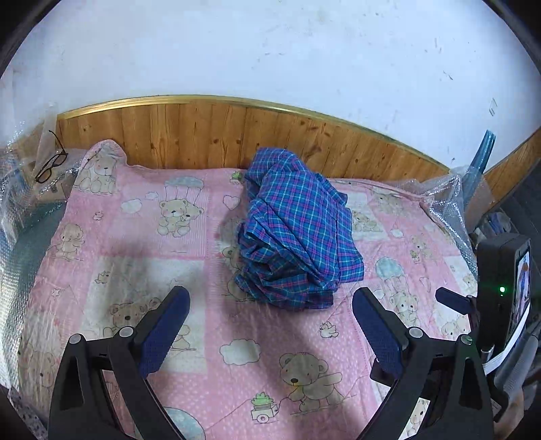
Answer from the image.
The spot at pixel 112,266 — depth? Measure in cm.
It's about 31.3cm away.
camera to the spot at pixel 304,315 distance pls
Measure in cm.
The camera is 34.2cm from the spot at pixel 304,315.
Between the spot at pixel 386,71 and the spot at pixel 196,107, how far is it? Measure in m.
That's roughly 0.582m.
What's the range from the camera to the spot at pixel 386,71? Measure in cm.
It's 44.2cm away.
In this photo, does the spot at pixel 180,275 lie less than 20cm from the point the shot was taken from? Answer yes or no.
No.
